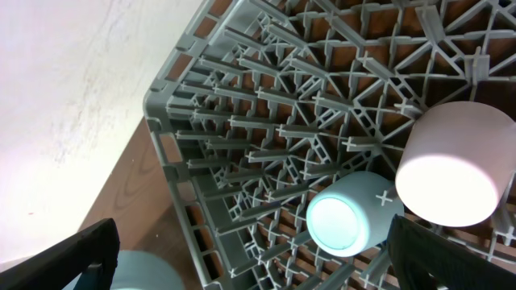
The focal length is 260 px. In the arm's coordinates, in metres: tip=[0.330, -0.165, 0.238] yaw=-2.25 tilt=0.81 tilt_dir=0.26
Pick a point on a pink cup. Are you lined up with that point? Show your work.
Pink cup: pixel (457, 164)
Going straight down, the gripper lands at: (380, 188)
Offset right in the image ≈ 0.052 m
Offset up in the image ≈ 0.023 m
Image right, in the arm's axes = (cos(yaw), sin(yaw)) = (cos(-2.25), sin(-2.25)) = (-0.628, -0.778)
Image up, in the arm's axes = (-sin(yaw), cos(yaw)) = (0.778, -0.628)
Move = offset right × image right + offset up × image up = 0.052 × (-0.628, -0.778) + 0.023 × (0.778, -0.628) = (-0.015, -0.055) m
New position = tip + move = (0.330, -0.165) + (-0.015, -0.055) = (0.315, -0.220) m
Length of the move = √((-0.015)² + (-0.055)²) = 0.057 m
Lined up (within 0.02 m)? 0.057 ≥ 0.02, so no
